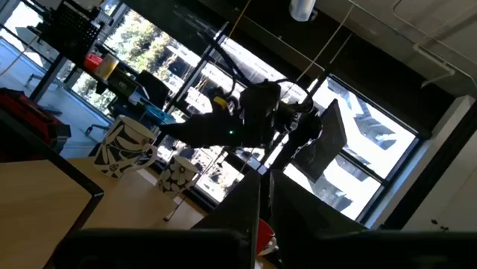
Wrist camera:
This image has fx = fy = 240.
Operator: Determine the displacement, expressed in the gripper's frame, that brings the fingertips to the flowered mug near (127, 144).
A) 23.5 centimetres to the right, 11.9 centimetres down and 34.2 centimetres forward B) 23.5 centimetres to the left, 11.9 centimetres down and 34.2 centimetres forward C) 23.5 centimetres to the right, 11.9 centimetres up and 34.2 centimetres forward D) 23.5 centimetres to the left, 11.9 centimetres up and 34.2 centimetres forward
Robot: B
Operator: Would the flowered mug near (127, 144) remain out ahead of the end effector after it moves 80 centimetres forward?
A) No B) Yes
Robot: A
